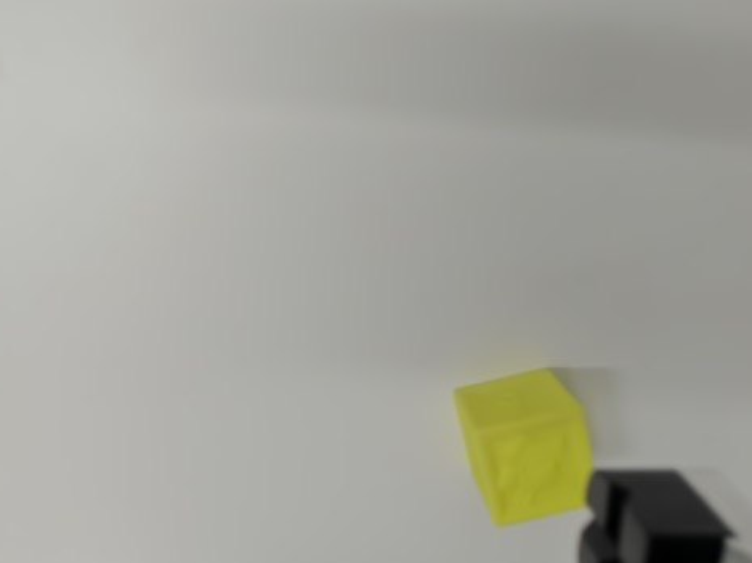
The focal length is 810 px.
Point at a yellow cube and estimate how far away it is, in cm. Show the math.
Location: (525, 430)
Edge pixels: (512, 376), (544, 515)
Apparent size = √((544 − 512)² + (515 − 376)²) = 143 px
Physical size ≈ 7.4 cm
Depth = focal length × physical size ÷ apparent size = 810 × 7.4 ÷ 143 = 41.9 cm
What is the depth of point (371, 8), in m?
0.403
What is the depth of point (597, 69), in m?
0.410
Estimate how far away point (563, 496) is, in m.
0.410
